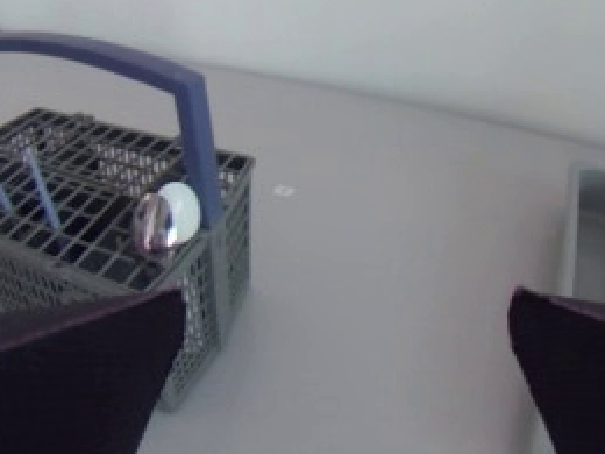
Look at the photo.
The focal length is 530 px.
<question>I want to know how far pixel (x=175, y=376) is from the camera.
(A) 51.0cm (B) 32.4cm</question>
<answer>(B) 32.4cm</answer>
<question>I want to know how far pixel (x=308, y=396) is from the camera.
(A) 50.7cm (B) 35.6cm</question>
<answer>(B) 35.6cm</answer>
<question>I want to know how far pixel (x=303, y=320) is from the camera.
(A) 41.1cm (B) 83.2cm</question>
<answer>(A) 41.1cm</answer>
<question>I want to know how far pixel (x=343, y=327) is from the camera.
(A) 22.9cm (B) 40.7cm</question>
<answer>(B) 40.7cm</answer>
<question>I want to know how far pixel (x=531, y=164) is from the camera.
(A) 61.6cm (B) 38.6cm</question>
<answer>(A) 61.6cm</answer>
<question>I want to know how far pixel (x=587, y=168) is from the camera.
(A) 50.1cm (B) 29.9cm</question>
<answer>(A) 50.1cm</answer>
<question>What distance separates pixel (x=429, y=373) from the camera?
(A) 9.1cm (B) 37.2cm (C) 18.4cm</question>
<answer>(B) 37.2cm</answer>
